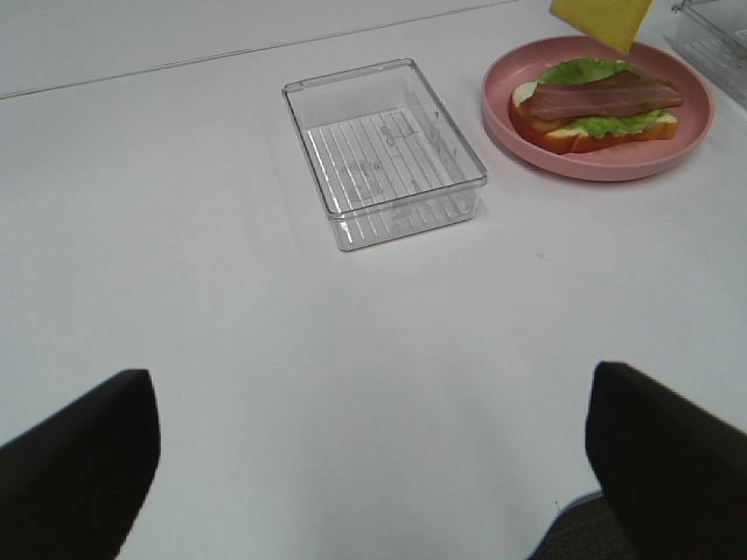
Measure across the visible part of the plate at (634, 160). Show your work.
Physical span ~ 20.5 cm
Edges: (482, 108), (712, 108)
Span in the image = 712 - 482 = 230 px
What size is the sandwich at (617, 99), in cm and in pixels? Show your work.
Physical span ~ 15.3 cm
Edges: (509, 116), (676, 90)
Span in the image = sqrt((676 - 509)**2 + (116 - 90)**2) = 169 px
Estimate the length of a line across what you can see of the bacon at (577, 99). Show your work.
Physical span ~ 14.2 cm
Edges: (523, 108), (672, 86)
Span in the image = sqrt((672 - 523)**2 + (108 - 86)**2) = 151 px
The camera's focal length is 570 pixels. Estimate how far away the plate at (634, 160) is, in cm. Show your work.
Depth = focal length * physical span / span in the image = 570 * 20.5 / 230 = 50.8 cm
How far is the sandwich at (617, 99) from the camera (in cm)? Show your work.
Depth = focal length * physical span / span in the image = 570 * 15.3 / 169 = 51.6 cm
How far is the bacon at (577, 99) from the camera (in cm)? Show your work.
Depth = focal length * physical span / span in the image = 570 * 14.2 / 151 = 53.6 cm
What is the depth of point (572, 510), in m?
0.340
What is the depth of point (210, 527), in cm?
33.9
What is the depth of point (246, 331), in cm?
42.7
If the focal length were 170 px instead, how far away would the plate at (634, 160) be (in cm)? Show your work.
Depth = focal length * physical span / span in the image = 170 * 20.5 / 230 = 15.2 cm
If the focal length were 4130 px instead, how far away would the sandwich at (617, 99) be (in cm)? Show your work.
Depth = focal length * physical span / span in the image = 4130 * 15.3 / 169 = 373.9 cm
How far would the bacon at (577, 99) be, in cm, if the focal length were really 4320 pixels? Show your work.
Depth = focal length * physical span / span in the image = 4320 * 14.2 / 151 = 406.3 cm
